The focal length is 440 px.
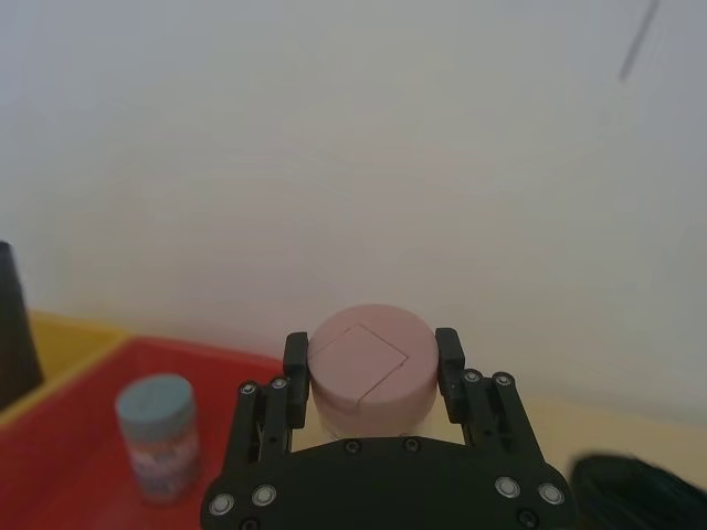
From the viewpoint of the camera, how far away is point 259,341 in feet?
1.349

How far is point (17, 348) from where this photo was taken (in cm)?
34.4

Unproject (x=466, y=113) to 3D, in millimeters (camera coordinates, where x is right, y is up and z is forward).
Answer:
(75, 103, 293)

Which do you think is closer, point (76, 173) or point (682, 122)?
point (682, 122)

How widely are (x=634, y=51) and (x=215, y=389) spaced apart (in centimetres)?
39.6

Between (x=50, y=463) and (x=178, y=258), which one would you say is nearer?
(x=50, y=463)

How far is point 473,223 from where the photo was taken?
12.49 inches

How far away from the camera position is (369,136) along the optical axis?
31.5 centimetres

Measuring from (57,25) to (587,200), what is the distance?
430 mm

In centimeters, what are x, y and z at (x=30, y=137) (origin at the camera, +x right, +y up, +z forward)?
(-30.8, 12.1, 40.7)

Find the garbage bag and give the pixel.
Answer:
(632, 481)

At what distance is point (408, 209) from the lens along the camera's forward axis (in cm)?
32.7

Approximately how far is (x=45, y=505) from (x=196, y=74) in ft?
1.106

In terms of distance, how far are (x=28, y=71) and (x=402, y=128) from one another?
338 mm

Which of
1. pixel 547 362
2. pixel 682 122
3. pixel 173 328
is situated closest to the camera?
pixel 682 122

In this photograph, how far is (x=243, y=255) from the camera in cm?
38.4

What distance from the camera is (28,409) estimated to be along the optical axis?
1.000 feet

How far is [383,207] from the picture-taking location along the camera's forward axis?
33.1 cm
